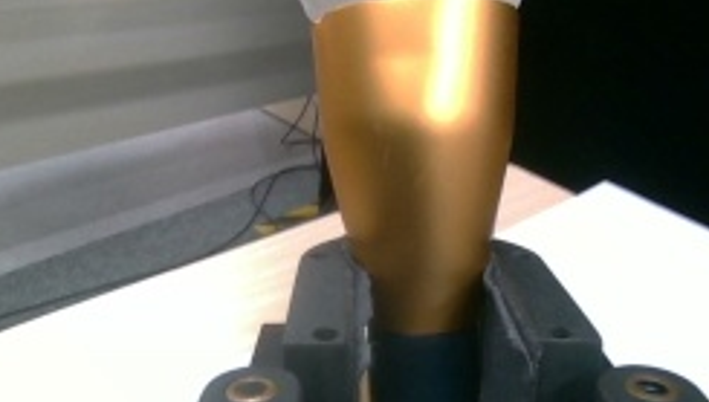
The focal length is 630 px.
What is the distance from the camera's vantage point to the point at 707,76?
65.3 centimetres

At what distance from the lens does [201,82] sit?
5.004 feet

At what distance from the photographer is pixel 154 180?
1790 millimetres

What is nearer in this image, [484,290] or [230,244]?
[484,290]

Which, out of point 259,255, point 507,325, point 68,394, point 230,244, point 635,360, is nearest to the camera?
point 507,325

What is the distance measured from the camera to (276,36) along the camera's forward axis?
1.63 metres

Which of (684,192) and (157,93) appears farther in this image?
(157,93)

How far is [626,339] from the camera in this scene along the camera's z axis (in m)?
0.32

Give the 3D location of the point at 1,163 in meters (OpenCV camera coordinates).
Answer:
(-0.712, -0.074, 1.275)

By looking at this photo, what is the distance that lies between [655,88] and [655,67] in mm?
22

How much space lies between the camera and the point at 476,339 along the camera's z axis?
0.10 metres

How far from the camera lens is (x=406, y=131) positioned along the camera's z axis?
74 mm

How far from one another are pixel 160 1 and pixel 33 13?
0.26 m

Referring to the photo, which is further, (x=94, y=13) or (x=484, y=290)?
(x=94, y=13)

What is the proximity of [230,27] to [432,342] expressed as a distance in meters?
1.52

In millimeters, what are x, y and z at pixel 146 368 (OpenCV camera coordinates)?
(-101, 82, 299)

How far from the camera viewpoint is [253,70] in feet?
5.30

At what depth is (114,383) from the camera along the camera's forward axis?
0.948 ft

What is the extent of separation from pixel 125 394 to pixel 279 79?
1.46m

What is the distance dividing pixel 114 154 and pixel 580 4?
1.47 metres

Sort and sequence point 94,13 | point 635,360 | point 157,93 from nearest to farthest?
1. point 635,360
2. point 94,13
3. point 157,93

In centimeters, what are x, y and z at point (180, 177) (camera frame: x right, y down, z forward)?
(-50.1, -6.4, 182.9)
